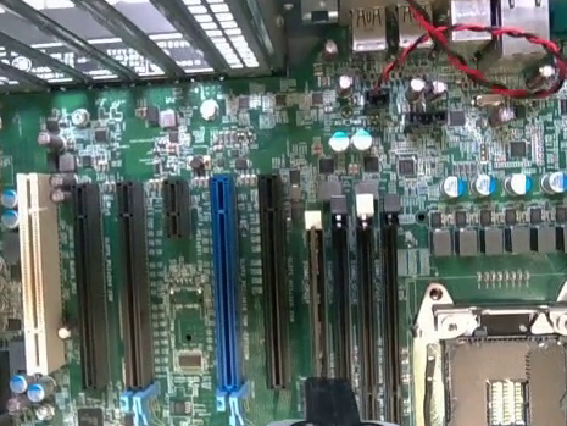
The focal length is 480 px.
the bare processor socket depth value: 0.199m.
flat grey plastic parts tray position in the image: Not in frame.
pixel of the motherboard: (195, 145)
line length pixel (92, 191) to pixel (145, 325): 0.063m.
